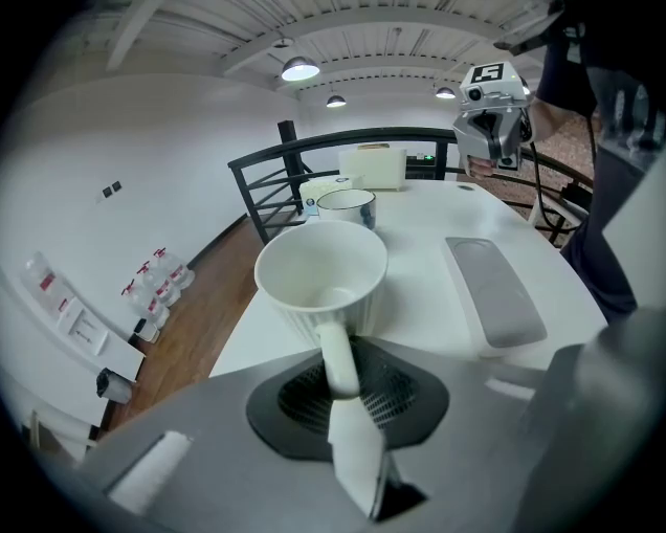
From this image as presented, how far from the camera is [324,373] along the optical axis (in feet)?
0.28

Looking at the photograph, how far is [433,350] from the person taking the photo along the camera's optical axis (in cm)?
13.1

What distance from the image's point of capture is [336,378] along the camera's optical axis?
0.08 m

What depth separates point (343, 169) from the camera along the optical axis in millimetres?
420

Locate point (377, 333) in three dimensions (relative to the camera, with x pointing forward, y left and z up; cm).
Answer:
(15.6, -4.6, -7.1)

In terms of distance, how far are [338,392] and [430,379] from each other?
2.08 inches

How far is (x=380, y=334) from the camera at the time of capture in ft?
0.51

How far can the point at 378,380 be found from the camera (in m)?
0.07

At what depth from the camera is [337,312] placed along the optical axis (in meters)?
0.10

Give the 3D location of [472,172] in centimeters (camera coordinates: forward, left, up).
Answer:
(14.4, -18.4, 12.2)

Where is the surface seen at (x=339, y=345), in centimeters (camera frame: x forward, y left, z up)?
(9.6, -0.4, -5.1)

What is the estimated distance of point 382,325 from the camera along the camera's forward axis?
0.532 feet

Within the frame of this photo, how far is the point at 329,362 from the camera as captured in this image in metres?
0.09
